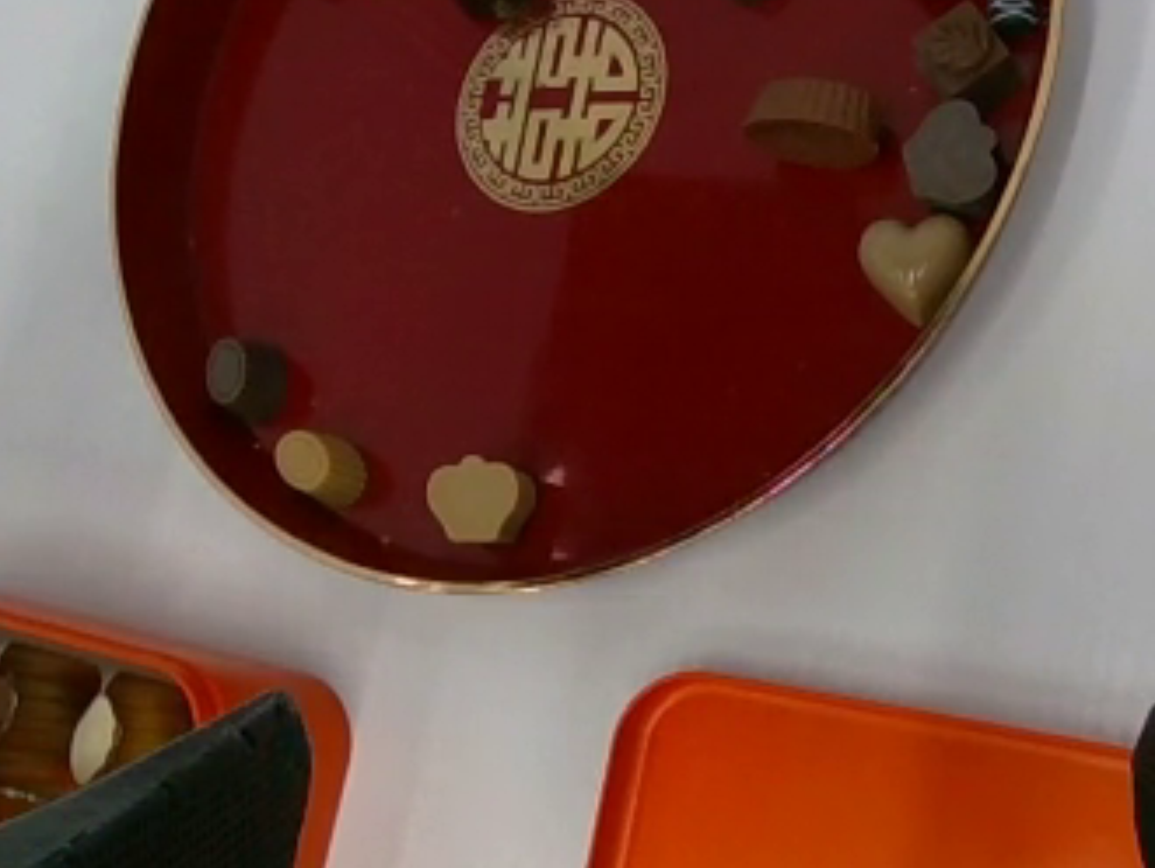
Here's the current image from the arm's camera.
A grasp on the cream heart at (918, 260) requires a jaw opening of about 26 millimeters.
distance from the cream heart at (918, 260) to the round red plate at (659, 341) is roughly 77 millimeters
The round red plate is at a depth of 378 millimeters.
